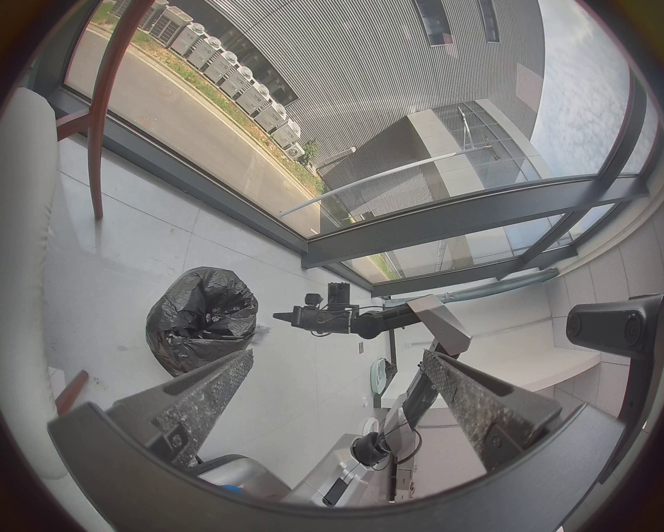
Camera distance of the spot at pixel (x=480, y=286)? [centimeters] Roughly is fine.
232 cm

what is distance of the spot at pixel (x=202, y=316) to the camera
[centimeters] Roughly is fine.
35 cm

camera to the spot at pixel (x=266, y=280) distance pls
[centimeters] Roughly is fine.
82 cm

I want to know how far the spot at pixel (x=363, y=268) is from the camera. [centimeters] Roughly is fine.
175 cm

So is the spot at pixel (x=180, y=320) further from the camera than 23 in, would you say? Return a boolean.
false

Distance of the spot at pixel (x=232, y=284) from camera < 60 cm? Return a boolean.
true

